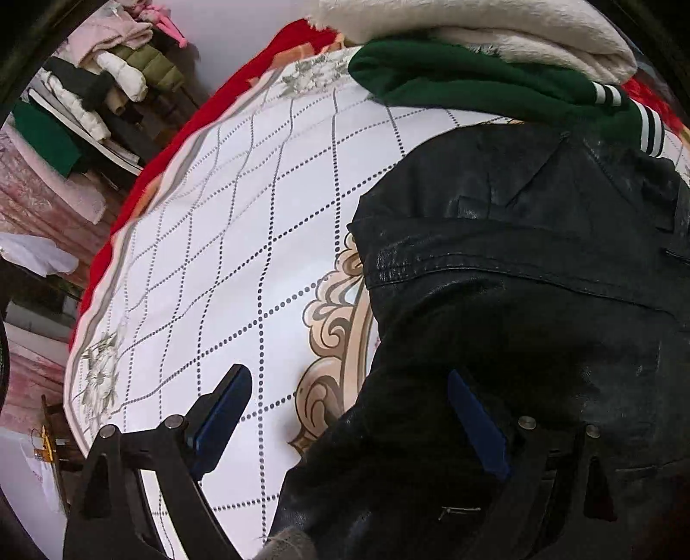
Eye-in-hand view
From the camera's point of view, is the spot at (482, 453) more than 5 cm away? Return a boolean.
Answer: true
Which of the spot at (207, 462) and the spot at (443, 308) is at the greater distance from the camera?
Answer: spot at (443, 308)
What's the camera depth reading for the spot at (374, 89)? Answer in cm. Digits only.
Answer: 24.1
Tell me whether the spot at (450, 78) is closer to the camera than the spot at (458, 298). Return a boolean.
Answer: false
